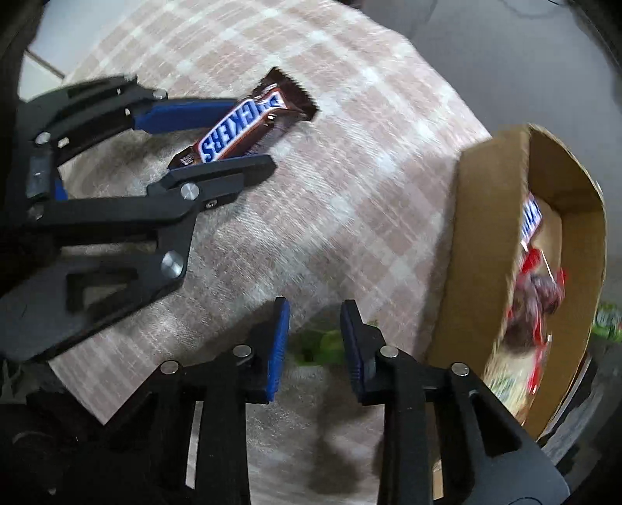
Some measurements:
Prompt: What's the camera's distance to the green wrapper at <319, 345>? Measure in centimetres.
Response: The camera is 10.9 cm from the green wrapper at <319, 345>.

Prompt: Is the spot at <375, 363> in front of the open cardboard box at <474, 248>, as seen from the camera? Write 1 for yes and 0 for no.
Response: 1

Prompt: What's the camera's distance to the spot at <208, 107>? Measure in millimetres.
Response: Depth: 84 mm.

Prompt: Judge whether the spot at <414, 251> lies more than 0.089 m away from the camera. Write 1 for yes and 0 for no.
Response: 1

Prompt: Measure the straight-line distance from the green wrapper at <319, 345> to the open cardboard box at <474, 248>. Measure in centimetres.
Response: My estimate is 9.8 cm.

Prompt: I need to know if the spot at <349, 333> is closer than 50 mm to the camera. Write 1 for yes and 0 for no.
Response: 0

